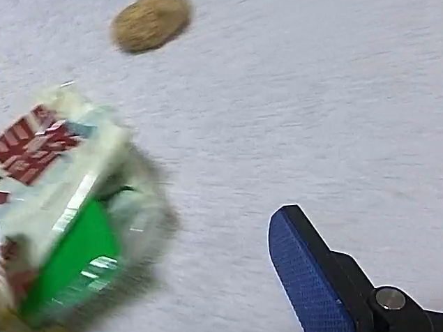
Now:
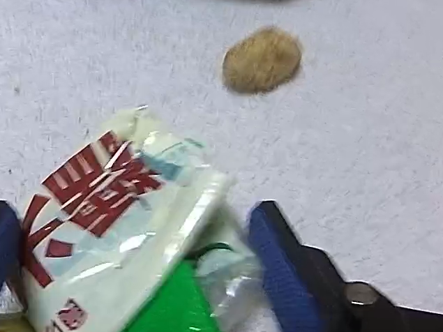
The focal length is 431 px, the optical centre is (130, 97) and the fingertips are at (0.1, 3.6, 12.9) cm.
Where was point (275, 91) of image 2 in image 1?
[164, 47]
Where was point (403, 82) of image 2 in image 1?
[293, 19]
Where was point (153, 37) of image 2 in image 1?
[61, 19]
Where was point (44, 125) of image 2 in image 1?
out of view
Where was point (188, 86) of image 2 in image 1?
[88, 55]
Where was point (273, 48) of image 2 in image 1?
[155, 9]
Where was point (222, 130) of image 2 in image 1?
[113, 87]
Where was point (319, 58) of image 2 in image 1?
[208, 11]
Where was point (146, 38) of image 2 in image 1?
[56, 21]
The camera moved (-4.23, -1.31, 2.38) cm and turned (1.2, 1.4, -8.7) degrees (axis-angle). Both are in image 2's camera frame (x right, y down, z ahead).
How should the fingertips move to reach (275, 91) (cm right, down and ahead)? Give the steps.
In image 1: (164, 47)
Lens distortion: small
Without the rotation = (164, 47) rotated by (-1.2, -1.4, 8.7) degrees = (160, 61)
Parallax in x = 160 − 275 = -115 px
Pixels from centre = 160 − 130 = 30 px
Depth = (focal length × move right − pixels from centre × move ahead) / parallax = (431 × (-4.23) − 30 × 2.38) / (-115) = (-1823.13 − 71.4) / (-115) = -1894.53 / (-115) = 16.5 cm
Right of the camera ≈ 5.7 cm
Down from the camera ≈ -0.2 cm
Offset = (right, down, depth) − fingertips = (5.7, -0.2, 16.5) − (0.1, 3.6, 12.9) = (5.6, -3.8, 3.6) cm
Is that point where the fingertips would close? no
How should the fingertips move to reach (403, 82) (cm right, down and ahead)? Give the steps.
In image 1: (293, 19)
Lens distortion: too large to triangulate
Depth ≈ 15.0 cm
Right of the camera ≈ 11.1 cm
Down from the camera ≈ -0.6 cm
Offset = (right, down, depth) − fingertips = (11.1, -0.6, 15.0) − (0.1, 3.6, 12.9) = (11.0, -4.2, 2.1) cm
Is that point where the fingertips would close? no
